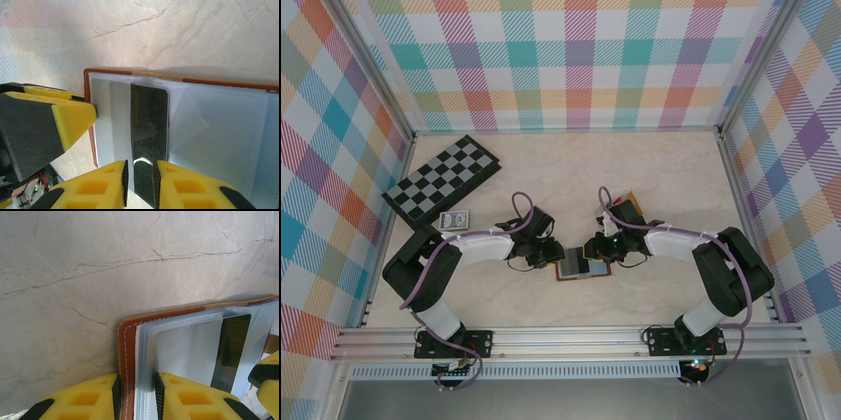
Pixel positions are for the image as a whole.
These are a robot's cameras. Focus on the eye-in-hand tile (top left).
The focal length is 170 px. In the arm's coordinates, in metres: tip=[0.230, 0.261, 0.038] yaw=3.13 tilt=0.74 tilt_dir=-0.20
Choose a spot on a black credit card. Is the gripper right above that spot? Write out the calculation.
Black credit card: at (149, 118)
Spot straight below the gripper: (163, 151)
Gap right in the picture ≈ -0.012 m
Gap up in the picture ≈ 0.020 m
Picture right, in the arm's axes = (cos(yaw), sin(yaw)) = (cos(3.13), sin(3.13)) = (-1.000, 0.012)
Picture up, in the arm's axes = (-sin(yaw), cos(yaw)) = (-0.012, -1.000)
Move = gap right × picture right + gap up × picture up = -0.012 × (-1.000, 0.012) + 0.020 × (-0.012, -1.000) = (0.012, -0.020) m
Target = tip + move = (0.230, 0.261) + (0.012, -0.020) = (0.242, 0.241) m
Length of the move = √(0.012² + (-0.020)²) = 0.023 m
Lined up (within 0.02 m)? 0.023 ≥ 0.02, so no
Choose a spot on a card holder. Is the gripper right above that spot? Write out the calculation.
Card holder: at (218, 126)
Spot straight below the gripper: (163, 151)
Gap right in the picture ≈ 0.029 m
Gap up in the picture ≈ 0.026 m
Picture right, in the arm's axes = (cos(yaw), sin(yaw)) = (cos(3.13), sin(3.13)) = (-1.000, 0.012)
Picture up, in the arm's axes = (-sin(yaw), cos(yaw)) = (-0.012, -1.000)
Move = gap right × picture right + gap up × picture up = 0.029 × (-1.000, 0.012) + 0.026 × (-0.012, -1.000) = (-0.029, -0.026) m
Target = tip + move = (0.230, 0.261) + (-0.029, -0.026) = (0.201, 0.235) m
Length of the move = √((-0.029)² + (-0.026)²) = 0.039 m
Lined up (within 0.02 m)? 0.039 ≥ 0.02, so no
